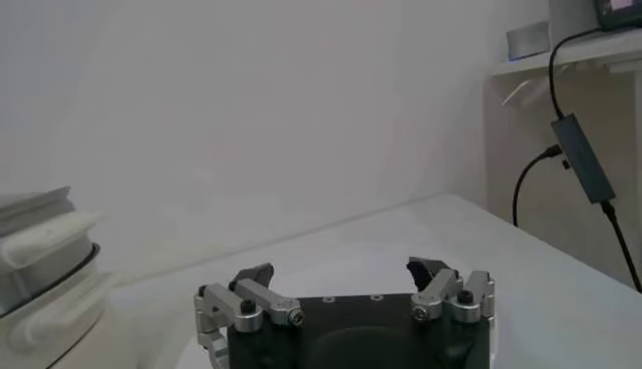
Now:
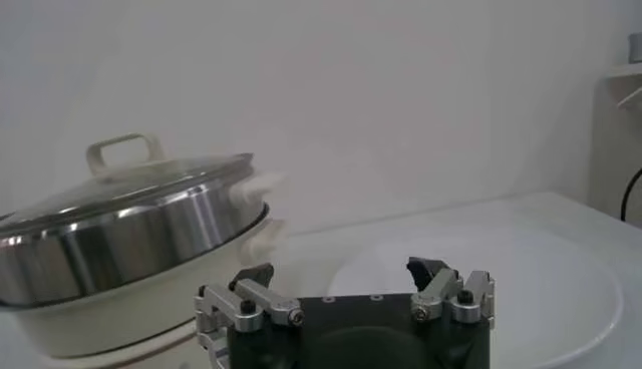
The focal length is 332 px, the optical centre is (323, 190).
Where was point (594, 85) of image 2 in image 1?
[482, 83]
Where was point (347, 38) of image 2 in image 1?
[219, 37]
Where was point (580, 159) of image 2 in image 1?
[477, 159]
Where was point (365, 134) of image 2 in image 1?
[253, 146]
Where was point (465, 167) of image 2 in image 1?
[366, 175]
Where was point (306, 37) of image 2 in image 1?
[169, 36]
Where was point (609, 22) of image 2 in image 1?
[488, 20]
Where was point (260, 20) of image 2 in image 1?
[108, 16]
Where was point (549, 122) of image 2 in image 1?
[444, 122]
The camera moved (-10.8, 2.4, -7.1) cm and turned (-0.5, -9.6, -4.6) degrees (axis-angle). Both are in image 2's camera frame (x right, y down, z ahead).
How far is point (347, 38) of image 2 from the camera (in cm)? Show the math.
In image 1: (219, 37)
Lens distortion: small
With the camera's turn undone = (219, 37) rotated by (0.5, 9.6, 4.6) degrees = (289, 33)
Disparity in x = 289 - 347 = -58 px
Pixels from centre = 289 - 323 = -34 px
Depth = (focal length × move right - pixels from centre × move ahead) / disparity = (332 × (-10.8) - (-34) × (-7.1)) / (-58) = (-3585.6 - 241.4) / (-58) = -3827 / (-58) = 66.0 cm
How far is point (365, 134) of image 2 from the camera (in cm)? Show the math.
In image 1: (253, 146)
Lens distortion: small
With the camera's turn undone = (253, 146) rotated by (0.5, 9.6, 4.6) degrees = (313, 141)
Disparity in x = 313 - 365 = -52 px
Pixels from centre = 313 - 323 = -10 px
Depth = (focal length × move right - pixels from centre × move ahead) / disparity = (332 × (-10.8) - (-10) × (-7.1)) / (-52) = (-3585.6 - 71) / (-52) = -3656.6 / (-52) = 70.3 cm
